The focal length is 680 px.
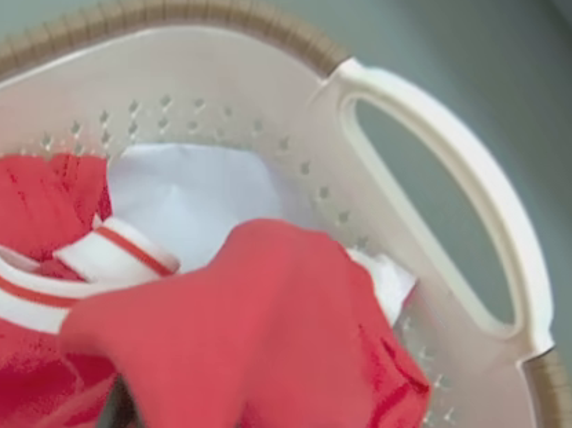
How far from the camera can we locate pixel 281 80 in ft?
0.858

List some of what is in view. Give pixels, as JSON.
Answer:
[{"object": "cream basket", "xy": [454, 172]}]

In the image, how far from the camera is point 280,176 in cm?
29.9

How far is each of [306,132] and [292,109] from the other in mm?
10

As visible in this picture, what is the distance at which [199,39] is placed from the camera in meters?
0.254

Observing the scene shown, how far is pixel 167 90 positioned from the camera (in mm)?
275

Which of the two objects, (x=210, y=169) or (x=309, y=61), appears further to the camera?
(x=210, y=169)

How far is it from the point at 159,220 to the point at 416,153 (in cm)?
18.4

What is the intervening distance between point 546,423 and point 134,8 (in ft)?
0.625

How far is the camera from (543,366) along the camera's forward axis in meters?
0.224

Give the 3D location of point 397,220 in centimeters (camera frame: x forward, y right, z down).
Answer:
(25.7, 3.9, 0.3)

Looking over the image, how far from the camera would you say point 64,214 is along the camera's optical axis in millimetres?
252

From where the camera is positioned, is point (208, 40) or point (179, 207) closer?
point (208, 40)

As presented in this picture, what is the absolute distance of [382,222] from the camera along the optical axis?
0.864 ft

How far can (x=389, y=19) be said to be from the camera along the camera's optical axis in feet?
1.504

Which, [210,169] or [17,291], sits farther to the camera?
[210,169]

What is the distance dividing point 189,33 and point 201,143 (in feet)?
0.219

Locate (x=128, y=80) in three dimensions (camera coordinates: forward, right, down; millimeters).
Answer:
(262, -60, -51)
